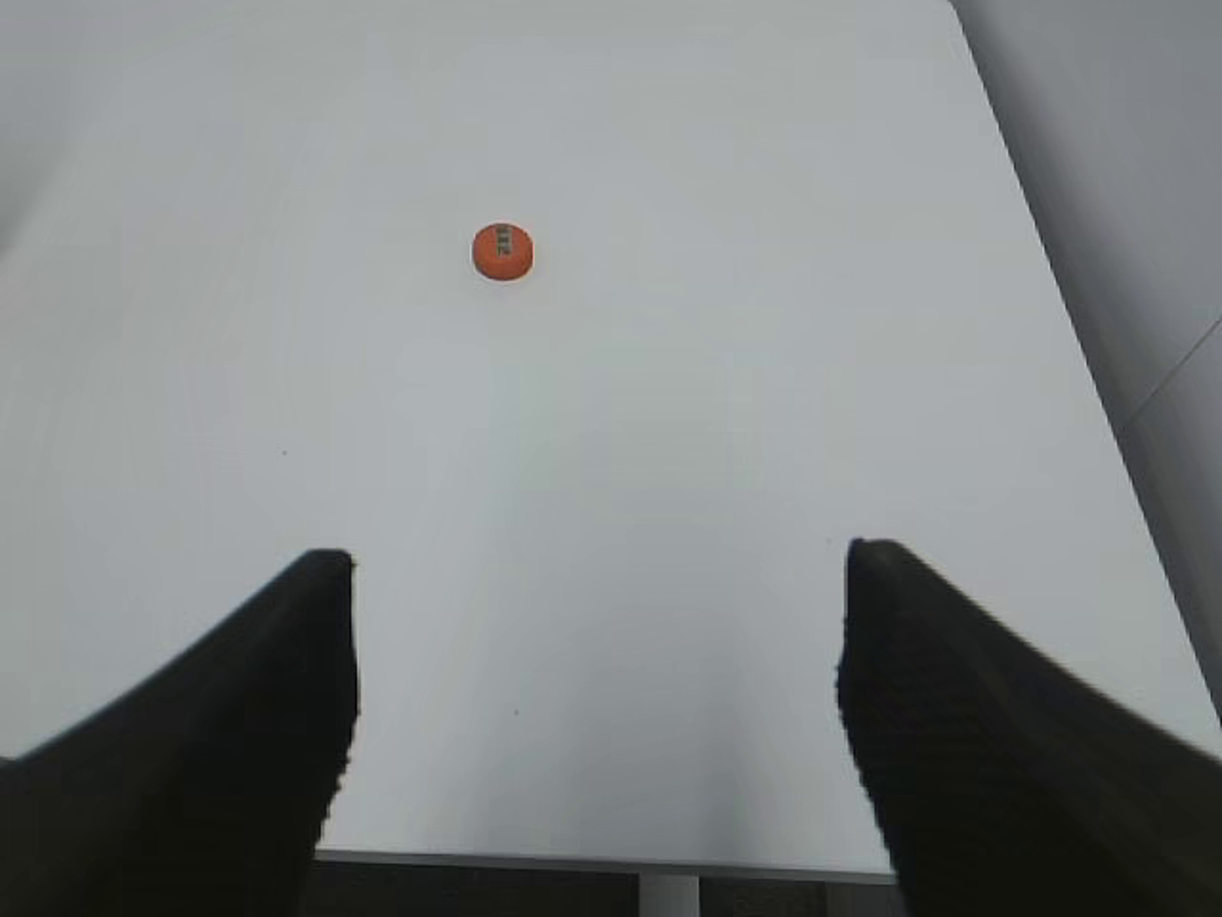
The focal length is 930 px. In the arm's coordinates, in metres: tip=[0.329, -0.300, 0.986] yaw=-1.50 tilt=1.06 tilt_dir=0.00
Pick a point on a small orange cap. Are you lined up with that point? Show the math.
Small orange cap: pixel (503, 249)
Spot straight below the gripper: (512, 911)
Offset right in the image ~ -0.019 m
Offset up in the image ~ 0.278 m
Image right, in the arm's axes = (cos(yaw), sin(yaw)) = (cos(-1.50), sin(-1.50)) = (0.071, -0.997)
Image up, in the arm's axes = (-sin(yaw), cos(yaw)) = (0.997, 0.071)
Move = offset right * image right + offset up * image up = -0.019 * (0.071, -0.997) + 0.278 * (0.997, 0.071) = (0.276, 0.039) m
Goal = tip + move = (0.329, -0.300) + (0.276, 0.039) = (0.605, -0.261) m
Length of the move = sqrt(0.276**2 + 0.039**2) = 0.279 m
Lined up (within 0.02 m)? 0.279 >= 0.02, so no
